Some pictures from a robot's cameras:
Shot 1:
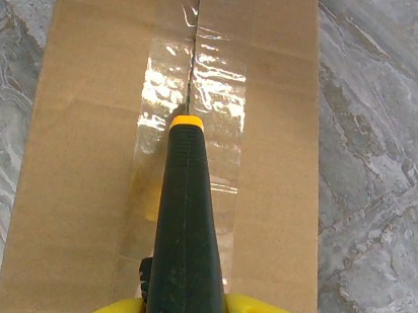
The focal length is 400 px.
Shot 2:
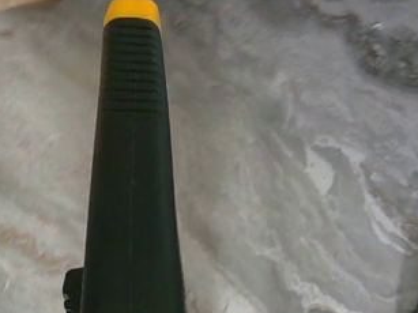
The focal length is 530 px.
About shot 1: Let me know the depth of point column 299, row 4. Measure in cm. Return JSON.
{"result_cm": 21.6}

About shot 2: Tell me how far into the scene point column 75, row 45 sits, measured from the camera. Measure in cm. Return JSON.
{"result_cm": 32.6}

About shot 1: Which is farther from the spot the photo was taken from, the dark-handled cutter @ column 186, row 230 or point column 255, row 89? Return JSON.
{"result": "point column 255, row 89"}

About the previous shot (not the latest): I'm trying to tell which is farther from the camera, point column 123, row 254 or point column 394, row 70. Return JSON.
{"result": "point column 394, row 70"}

